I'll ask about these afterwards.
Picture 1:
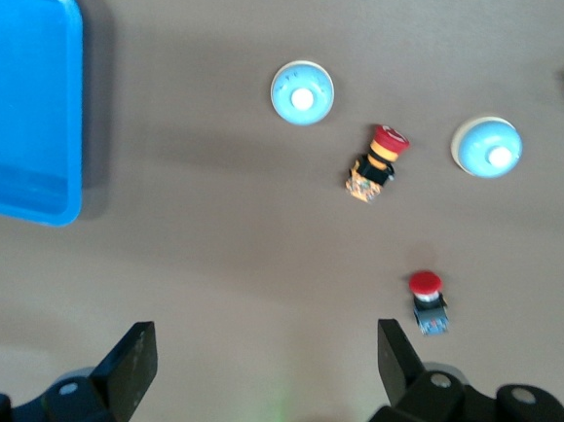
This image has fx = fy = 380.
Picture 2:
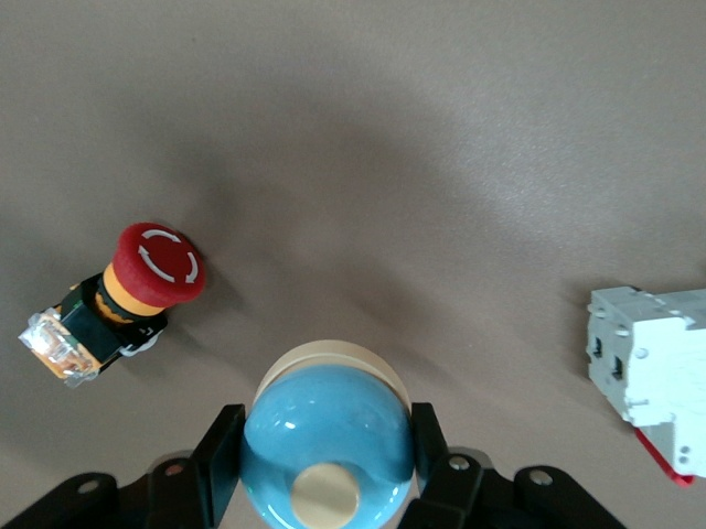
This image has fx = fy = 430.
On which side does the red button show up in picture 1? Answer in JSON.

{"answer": "right"}

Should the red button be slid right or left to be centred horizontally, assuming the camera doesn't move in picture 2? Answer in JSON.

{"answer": "right"}

